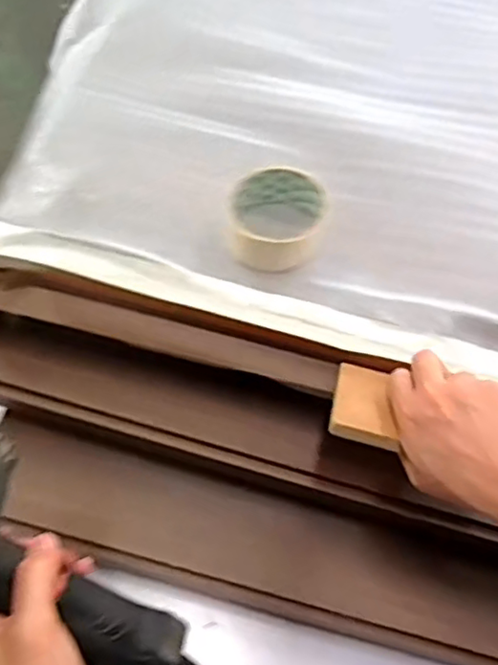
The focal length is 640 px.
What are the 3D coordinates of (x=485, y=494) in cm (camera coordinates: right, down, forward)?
(14.4, 9.9, 39.1)

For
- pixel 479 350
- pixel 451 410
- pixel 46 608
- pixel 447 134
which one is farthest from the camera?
pixel 447 134

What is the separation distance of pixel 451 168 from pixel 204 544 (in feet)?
1.37

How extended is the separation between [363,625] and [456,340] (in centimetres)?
27.4

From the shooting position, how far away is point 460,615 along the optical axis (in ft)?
1.87

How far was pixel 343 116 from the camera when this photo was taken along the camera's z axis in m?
0.65

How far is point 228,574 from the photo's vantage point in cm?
56.8

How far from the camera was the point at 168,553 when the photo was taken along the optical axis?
571 mm

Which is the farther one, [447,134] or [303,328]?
[447,134]

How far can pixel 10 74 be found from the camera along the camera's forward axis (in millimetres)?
1316

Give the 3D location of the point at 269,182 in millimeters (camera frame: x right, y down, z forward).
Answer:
(17, -130, 563)

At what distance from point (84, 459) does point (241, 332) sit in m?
0.22

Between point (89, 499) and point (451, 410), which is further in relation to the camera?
point (89, 499)

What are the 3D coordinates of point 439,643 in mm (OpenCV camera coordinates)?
(170, 278, 564)

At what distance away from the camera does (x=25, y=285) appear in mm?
532

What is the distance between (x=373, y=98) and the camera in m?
0.66

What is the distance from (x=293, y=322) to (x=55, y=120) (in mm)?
321

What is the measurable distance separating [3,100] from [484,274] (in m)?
1.02

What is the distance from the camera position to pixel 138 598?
24.98 inches

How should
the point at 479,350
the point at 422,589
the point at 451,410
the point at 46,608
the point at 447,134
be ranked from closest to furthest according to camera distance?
the point at 46,608 < the point at 451,410 < the point at 479,350 < the point at 422,589 < the point at 447,134

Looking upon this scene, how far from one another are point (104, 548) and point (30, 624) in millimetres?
269

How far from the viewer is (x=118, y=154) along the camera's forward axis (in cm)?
61.1

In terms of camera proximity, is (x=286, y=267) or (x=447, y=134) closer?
(x=286, y=267)
